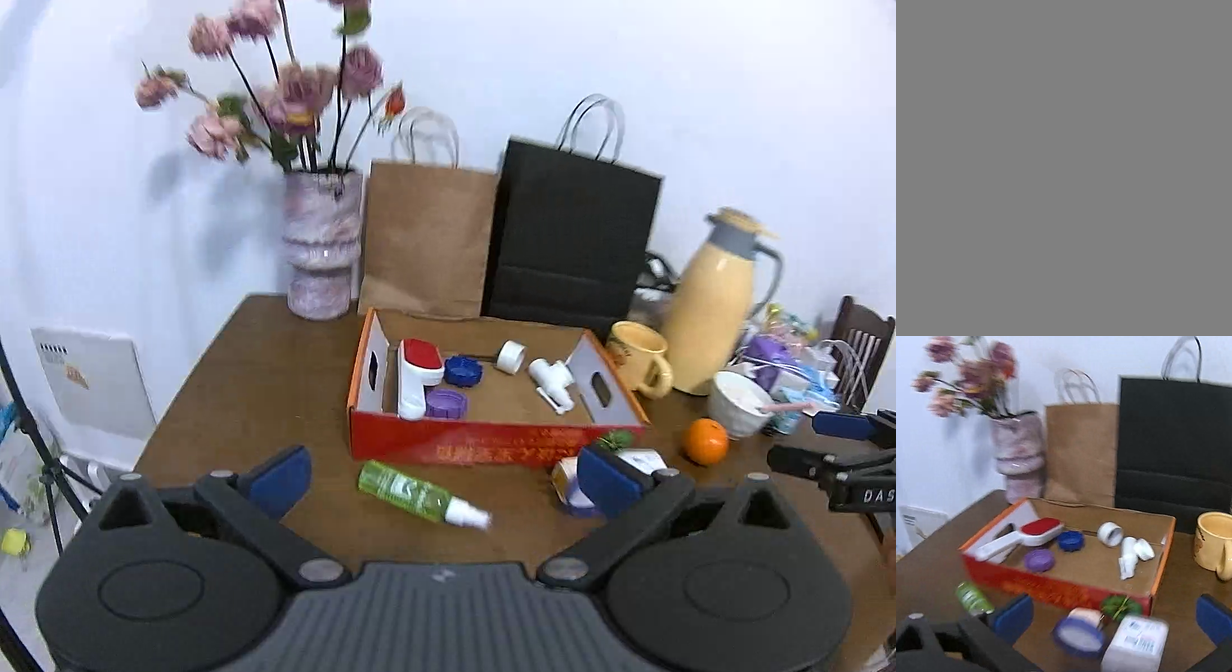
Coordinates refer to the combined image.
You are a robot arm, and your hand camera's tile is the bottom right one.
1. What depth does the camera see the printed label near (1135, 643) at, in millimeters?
294 mm
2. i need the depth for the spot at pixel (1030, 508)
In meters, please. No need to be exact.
0.64 m
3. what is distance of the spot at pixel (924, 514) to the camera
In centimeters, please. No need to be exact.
123 cm
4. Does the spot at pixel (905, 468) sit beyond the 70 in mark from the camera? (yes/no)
no
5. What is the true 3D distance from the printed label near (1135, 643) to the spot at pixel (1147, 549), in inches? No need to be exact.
9 in
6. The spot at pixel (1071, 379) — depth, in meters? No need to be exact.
0.68 m
